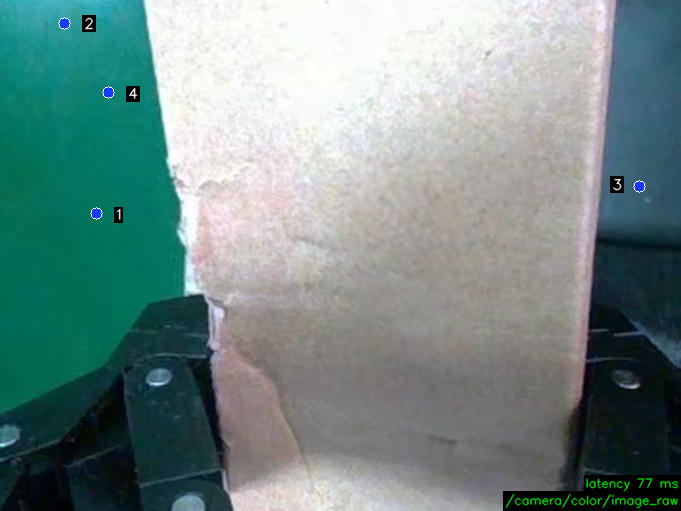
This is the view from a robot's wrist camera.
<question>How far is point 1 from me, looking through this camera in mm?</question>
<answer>About 1244 mm.</answer>
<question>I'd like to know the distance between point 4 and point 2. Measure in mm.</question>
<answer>About 106 mm.</answer>
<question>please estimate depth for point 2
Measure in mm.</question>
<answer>About 1095 mm.</answer>
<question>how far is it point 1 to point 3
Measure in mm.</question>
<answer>About 940 mm.</answer>
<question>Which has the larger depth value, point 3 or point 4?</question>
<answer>Point 4.</answer>
